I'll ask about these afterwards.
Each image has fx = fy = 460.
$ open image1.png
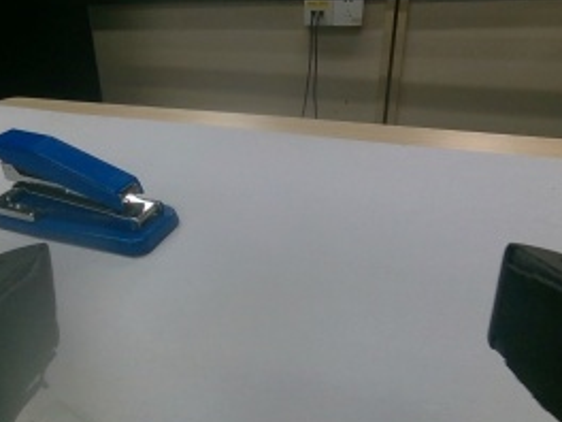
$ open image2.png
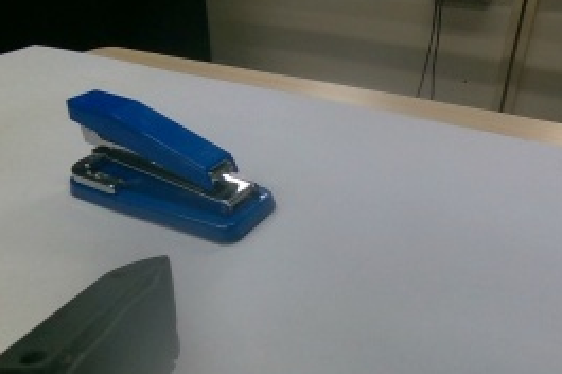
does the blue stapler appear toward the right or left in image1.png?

Left.

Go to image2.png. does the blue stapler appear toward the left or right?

Left.

